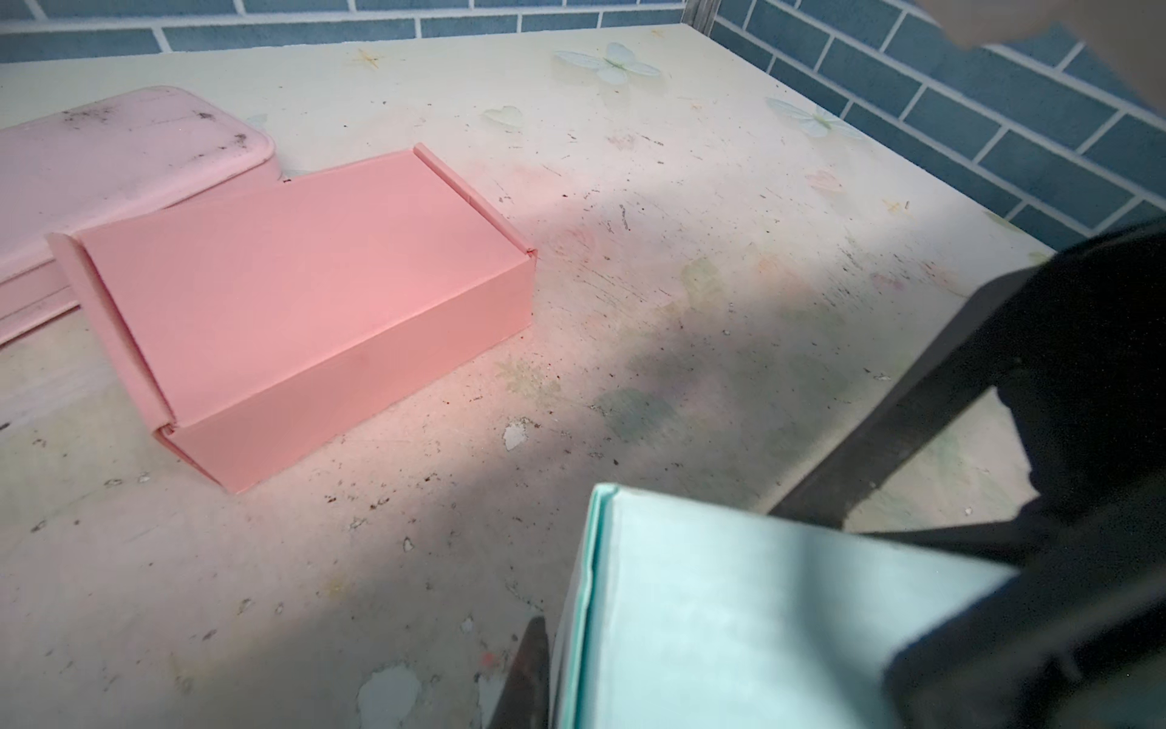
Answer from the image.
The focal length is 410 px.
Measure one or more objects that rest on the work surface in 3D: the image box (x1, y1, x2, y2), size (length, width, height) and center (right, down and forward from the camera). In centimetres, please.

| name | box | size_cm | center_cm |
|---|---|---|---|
| pink cardboard box | [49, 145, 536, 491] | [15.0, 10.8, 4.4] | [-11.1, -3.0, 18.8] |

